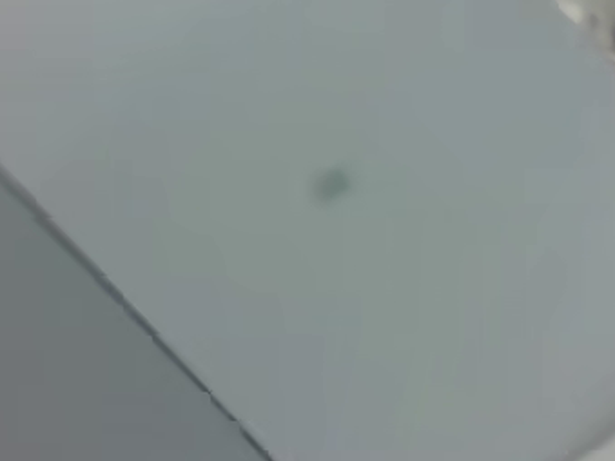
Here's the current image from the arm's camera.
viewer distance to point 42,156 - 78.6 centimeters
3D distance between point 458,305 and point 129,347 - 23.0 centimeters
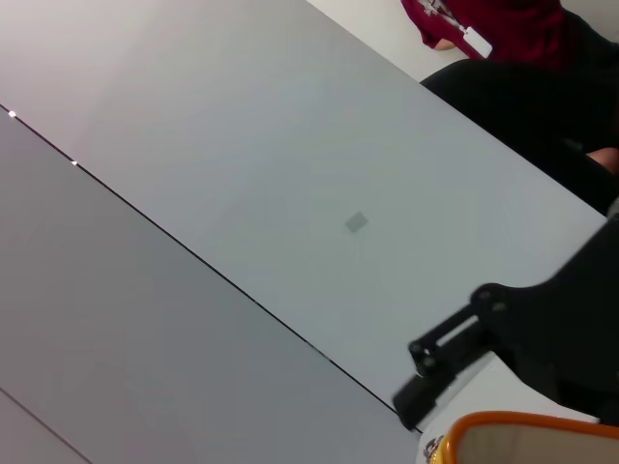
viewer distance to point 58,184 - 75.1 centimeters
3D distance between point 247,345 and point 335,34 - 39.8 centimeters
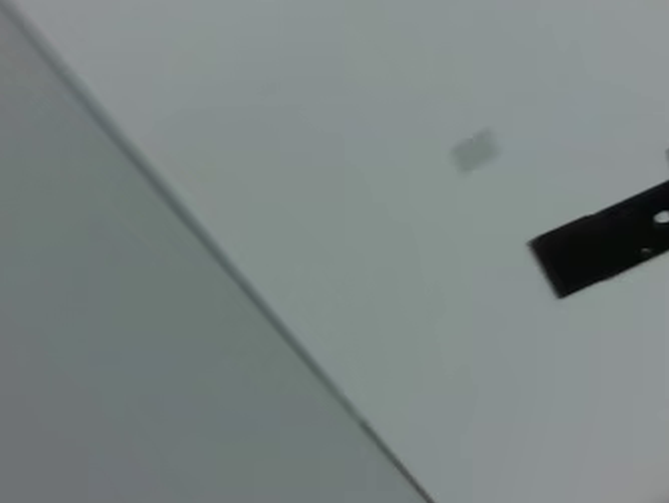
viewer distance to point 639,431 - 78.1 centimeters
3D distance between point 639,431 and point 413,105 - 24.4 centimeters
